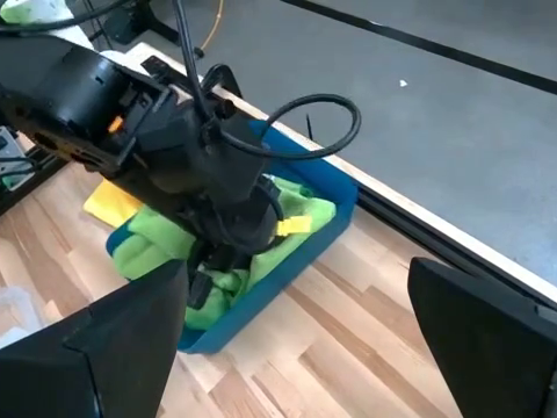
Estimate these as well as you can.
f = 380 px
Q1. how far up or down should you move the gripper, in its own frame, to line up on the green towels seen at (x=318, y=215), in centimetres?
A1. It's 8.4 cm down in the gripper's frame.

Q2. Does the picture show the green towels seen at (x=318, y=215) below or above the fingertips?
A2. In the picture, the green towels seen at (x=318, y=215) is above the fingertips.

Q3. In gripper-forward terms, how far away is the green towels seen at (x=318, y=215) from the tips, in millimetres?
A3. About 263 mm.

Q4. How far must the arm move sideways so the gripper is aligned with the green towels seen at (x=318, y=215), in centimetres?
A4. Around 4.1 cm right.

